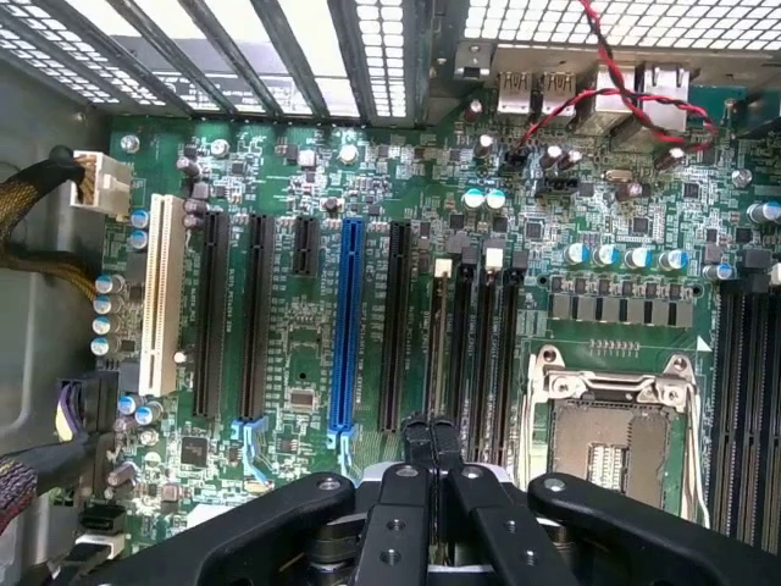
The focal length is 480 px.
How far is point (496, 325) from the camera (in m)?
0.21
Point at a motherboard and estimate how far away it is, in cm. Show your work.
Location: (315, 283)
Endpoints: (97, 332), (720, 300)
Size in the image = sqrt((720 - 97)^2 + (332 - 300)^2) = 624 px
Physical size ≈ 27.1 cm
Distance = focal length * physical size / size in the image = 480 * 27.1 / 624 = 20.8 cm
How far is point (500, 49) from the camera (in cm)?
17.6
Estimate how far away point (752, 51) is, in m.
0.17
